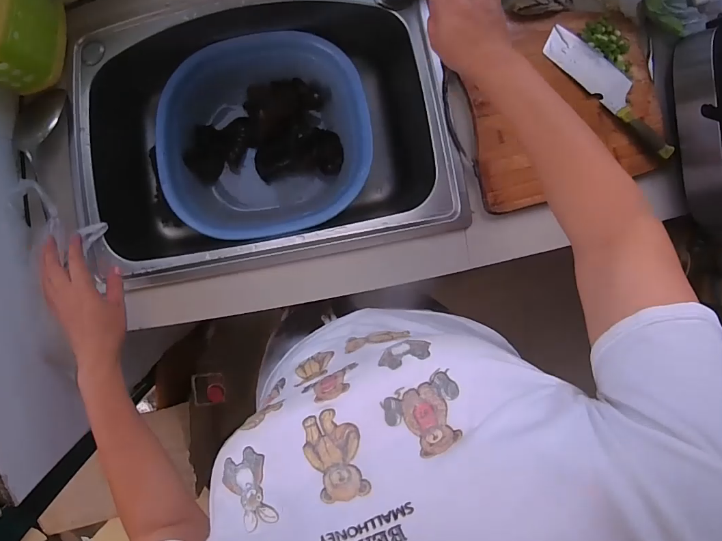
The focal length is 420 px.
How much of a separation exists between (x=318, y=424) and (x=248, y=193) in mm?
474

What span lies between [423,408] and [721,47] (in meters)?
0.662

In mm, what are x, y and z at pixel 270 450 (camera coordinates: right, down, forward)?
(-63, 127, 270)

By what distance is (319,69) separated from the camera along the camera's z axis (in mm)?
623

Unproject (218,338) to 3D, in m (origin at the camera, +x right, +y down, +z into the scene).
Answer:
(-0.440, 0.215, 1.238)

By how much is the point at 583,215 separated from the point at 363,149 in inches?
13.53

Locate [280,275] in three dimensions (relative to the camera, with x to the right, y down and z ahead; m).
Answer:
(-0.100, 0.007, 0.516)

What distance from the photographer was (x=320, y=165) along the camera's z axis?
66.6 cm

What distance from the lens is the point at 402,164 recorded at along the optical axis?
0.674m

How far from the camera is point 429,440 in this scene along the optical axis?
0.809 ft

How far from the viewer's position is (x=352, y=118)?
0.599 metres

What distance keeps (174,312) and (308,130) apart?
367mm

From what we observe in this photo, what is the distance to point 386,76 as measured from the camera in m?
0.661

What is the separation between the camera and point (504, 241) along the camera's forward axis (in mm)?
543

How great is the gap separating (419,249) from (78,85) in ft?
1.760

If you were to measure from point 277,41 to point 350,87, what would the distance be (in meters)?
0.146

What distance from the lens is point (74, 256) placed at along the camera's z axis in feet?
1.286

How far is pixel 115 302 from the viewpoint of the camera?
401 millimetres
